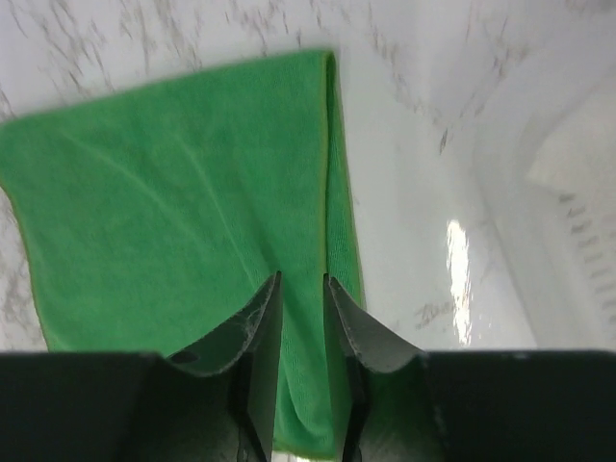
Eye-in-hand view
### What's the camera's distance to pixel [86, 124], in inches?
Pixel [86, 124] sits about 11.5 inches away.

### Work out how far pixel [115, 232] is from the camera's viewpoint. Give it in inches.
Close to 11.8 inches.

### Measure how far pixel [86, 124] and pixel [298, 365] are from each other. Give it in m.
roughly 0.246 metres

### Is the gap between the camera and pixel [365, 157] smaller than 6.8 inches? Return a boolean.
False

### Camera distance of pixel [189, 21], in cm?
Around 25.8 centimetres.

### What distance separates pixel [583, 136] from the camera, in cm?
Its depth is about 20.5 centimetres.

